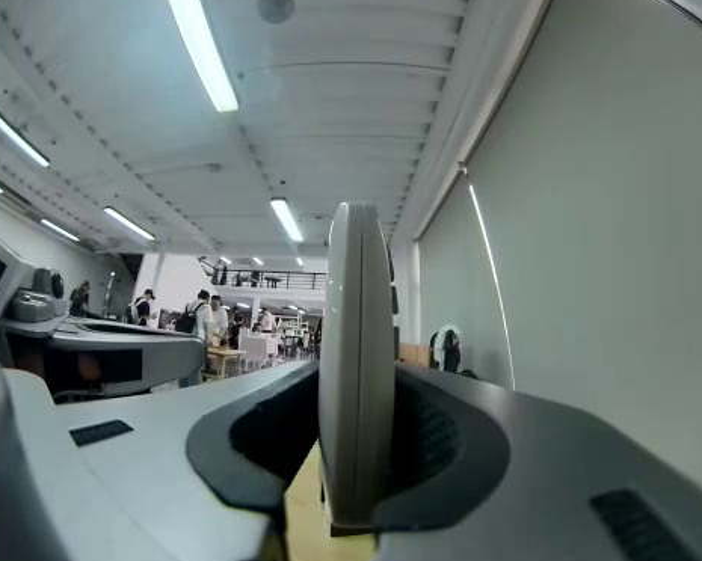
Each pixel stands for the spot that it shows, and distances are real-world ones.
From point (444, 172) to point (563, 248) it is 5ft.
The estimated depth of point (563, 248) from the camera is 3ft.
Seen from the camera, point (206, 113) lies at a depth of 6ft.
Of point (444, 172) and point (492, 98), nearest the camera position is point (492, 98).
